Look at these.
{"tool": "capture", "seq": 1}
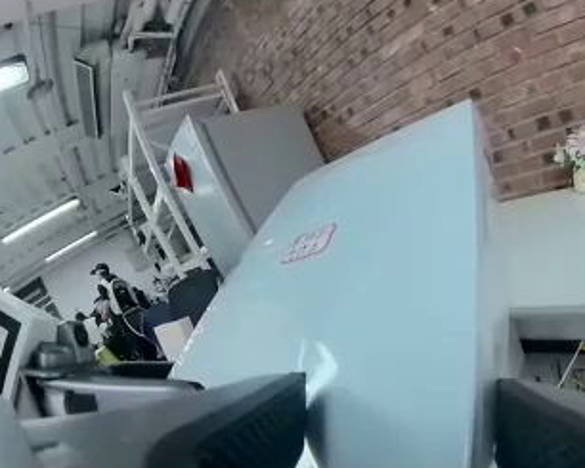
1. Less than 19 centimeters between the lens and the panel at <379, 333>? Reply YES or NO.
YES
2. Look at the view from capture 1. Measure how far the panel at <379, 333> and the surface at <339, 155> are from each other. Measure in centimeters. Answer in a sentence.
It comes to 138 centimeters.
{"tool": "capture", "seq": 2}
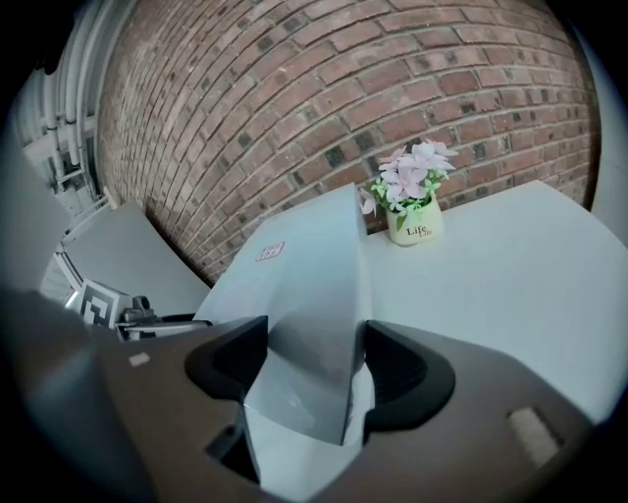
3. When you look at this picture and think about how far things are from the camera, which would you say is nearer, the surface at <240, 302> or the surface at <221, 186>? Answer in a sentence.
It's the surface at <240, 302>.
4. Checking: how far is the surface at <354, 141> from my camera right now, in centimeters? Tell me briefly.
Maybe 29 centimeters.
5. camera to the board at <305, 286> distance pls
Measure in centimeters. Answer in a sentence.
Its depth is about 11 centimeters.
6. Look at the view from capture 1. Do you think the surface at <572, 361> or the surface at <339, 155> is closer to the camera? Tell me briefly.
The surface at <572, 361>, it seems.
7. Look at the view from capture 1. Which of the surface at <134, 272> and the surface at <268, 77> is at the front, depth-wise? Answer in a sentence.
The closer one is the surface at <268, 77>.
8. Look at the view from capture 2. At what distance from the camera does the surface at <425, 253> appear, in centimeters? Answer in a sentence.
Its depth is about 26 centimeters.
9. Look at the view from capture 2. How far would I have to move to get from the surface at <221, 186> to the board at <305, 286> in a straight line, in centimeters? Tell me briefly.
Best guess: 51 centimeters.
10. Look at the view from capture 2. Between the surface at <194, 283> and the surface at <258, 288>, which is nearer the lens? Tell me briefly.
Closer: the surface at <258, 288>
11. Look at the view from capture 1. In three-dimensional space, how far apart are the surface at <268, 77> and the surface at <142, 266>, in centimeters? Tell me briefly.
~558 centimeters
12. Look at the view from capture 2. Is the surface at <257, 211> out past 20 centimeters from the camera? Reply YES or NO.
YES
